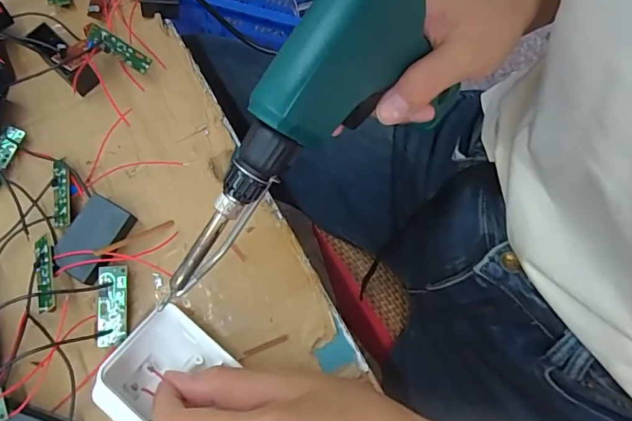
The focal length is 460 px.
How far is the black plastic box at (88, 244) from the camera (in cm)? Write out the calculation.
Edges: (117, 204), (66, 273)
Physical size ~ 5.3 cm
Size in the image = sqrt((117 - 66)**2 + (273 - 204)**2) = 86 px
Distance = focal length * physical size / size in the image = 460 * 5.3 / 86 = 28.3 cm
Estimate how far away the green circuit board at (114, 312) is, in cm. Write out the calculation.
Edges: (112, 265), (112, 348)
Physical size ~ 4.9 cm
Size in the image = 348 - 265 = 83 px
Distance = focal length * physical size / size in the image = 460 * 4.9 / 83 = 27.2 cm
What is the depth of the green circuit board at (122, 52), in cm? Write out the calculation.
Edges: (85, 31), (151, 65)
Physical size ~ 5.1 cm
Size in the image = sqrt((151 - 85)**2 + (65 - 31)**2) = 74 px
Distance = focal length * physical size / size in the image = 460 * 5.1 / 74 = 31.7 cm
